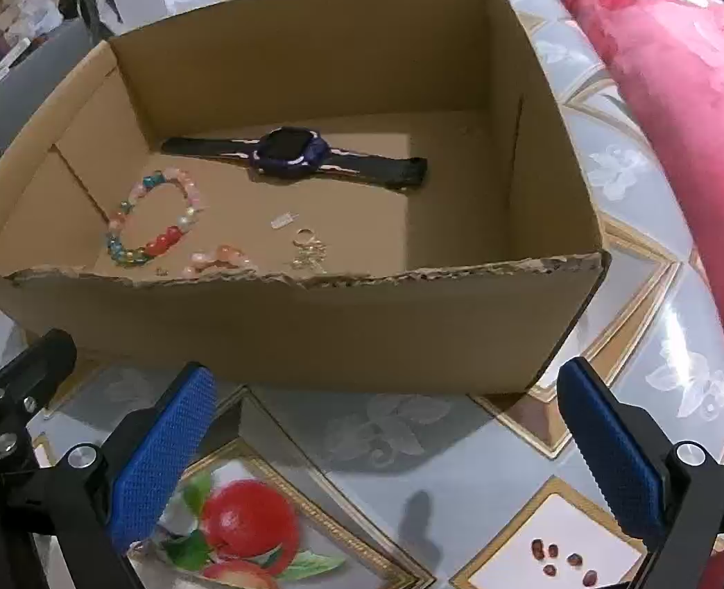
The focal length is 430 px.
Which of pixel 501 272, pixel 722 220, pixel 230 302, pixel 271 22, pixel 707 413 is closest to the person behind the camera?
pixel 501 272

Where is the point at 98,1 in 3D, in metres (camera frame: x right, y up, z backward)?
(-1.253, 1.293, -1.355)

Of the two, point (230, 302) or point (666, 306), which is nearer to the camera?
point (230, 302)

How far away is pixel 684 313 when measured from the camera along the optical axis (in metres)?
0.181

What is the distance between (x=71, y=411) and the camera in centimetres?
22.3

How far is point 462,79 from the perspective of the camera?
276 mm

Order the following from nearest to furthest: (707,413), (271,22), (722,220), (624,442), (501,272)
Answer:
(624,442), (501,272), (707,413), (722,220), (271,22)

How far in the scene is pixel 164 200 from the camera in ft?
1.005

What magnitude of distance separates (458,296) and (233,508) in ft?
0.505

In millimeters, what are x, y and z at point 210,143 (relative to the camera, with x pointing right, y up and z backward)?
(-127, 122, -324)

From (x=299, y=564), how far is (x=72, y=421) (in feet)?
0.547

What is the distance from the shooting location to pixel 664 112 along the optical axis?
0.250m

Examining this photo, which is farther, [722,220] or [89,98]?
[89,98]

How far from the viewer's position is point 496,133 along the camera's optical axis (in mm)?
266

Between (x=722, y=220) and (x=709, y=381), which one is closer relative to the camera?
(x=709, y=381)

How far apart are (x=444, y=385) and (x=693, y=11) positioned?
528mm

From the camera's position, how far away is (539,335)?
0.421 feet

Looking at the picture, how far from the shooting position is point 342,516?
6.95 inches

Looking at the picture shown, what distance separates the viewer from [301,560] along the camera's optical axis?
16.7cm

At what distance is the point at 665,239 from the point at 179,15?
1.189 ft

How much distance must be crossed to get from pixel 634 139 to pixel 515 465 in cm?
22.7

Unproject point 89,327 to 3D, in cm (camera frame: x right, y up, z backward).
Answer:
(-12.7, -1.8, -17.2)

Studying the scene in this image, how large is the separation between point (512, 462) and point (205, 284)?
0.148 m
